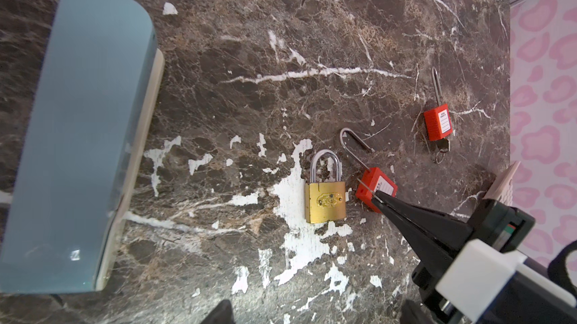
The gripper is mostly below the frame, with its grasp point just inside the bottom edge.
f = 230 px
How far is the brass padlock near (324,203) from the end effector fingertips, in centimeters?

14.6 centimeters

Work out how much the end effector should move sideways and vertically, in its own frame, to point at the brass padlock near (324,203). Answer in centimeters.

right by 1.3 centimeters and down by 3.5 centimeters

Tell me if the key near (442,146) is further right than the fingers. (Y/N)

Y

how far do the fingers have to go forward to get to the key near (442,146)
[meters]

0.296 meters

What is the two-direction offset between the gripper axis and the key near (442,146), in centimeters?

right by 21.7 centimeters and down by 2.8 centimeters

